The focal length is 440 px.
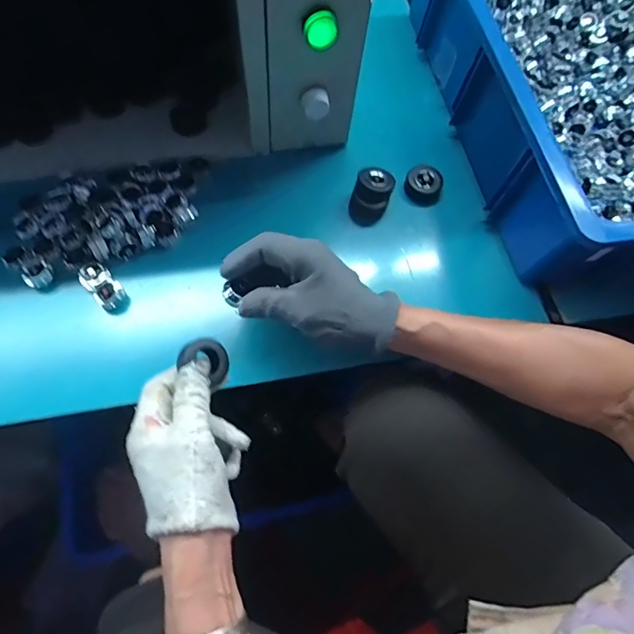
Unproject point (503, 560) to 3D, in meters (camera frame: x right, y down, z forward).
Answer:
(0.167, 0.218, 0.417)

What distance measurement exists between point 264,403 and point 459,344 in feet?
1.900

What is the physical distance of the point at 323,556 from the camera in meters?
0.773

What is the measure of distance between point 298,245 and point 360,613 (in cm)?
68.9

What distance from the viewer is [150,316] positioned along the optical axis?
0.405 m

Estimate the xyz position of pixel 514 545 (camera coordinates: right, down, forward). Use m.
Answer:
(0.175, 0.204, 0.415)

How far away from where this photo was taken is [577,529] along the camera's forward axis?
15.77 inches

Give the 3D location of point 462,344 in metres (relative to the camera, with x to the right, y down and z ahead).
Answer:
(0.109, 0.020, 0.342)

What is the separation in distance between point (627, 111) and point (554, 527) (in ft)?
1.471

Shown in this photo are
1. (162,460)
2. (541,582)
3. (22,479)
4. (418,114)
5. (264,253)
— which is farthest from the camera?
(22,479)

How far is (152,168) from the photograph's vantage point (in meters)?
0.446

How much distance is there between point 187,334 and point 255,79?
0.239m

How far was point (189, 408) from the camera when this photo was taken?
0.297 m

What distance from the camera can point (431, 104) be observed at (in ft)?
1.711

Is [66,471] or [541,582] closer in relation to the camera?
[541,582]

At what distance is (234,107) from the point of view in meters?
0.474

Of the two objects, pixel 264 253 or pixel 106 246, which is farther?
pixel 106 246

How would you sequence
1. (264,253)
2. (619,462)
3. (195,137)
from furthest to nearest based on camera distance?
(195,137), (619,462), (264,253)

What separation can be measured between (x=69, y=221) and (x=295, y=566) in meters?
0.664

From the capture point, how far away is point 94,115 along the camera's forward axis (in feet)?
1.597

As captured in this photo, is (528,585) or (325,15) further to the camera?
(528,585)

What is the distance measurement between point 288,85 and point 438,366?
0.285m

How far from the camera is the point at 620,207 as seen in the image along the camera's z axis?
0.421m
